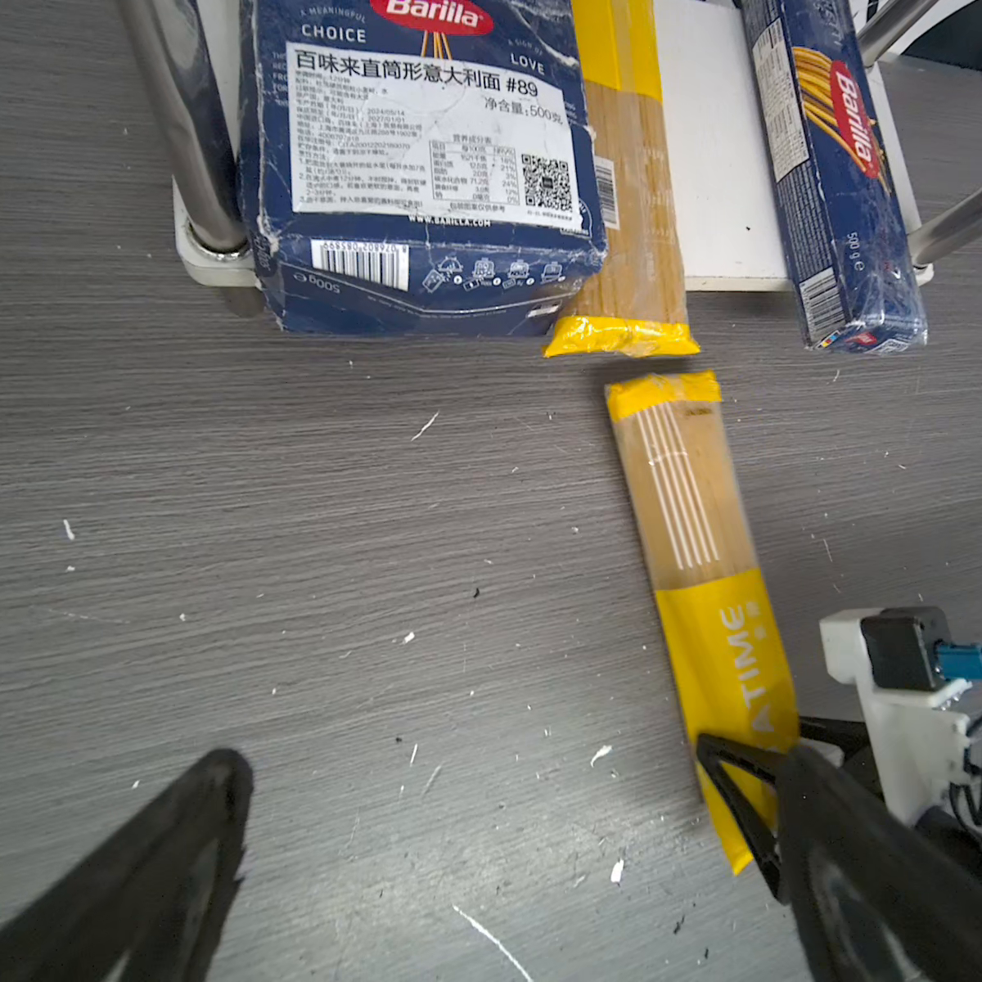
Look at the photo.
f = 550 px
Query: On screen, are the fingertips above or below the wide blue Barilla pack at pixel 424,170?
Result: below
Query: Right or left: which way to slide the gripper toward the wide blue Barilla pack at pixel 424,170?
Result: left
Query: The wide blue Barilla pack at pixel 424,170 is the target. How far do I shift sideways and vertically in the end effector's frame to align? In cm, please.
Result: left: 3.0, up: 9.0
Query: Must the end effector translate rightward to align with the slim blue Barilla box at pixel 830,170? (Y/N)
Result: Y
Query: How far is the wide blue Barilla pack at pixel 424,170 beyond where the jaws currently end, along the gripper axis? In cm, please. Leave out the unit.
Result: 18.1
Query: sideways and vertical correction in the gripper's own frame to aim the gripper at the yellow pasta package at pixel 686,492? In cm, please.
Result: right: 11.3, down: 7.3
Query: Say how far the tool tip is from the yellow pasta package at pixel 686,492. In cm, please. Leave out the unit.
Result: 26.8
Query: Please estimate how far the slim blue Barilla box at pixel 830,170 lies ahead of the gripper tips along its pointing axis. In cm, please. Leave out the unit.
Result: 32.8
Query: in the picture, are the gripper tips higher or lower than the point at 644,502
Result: lower
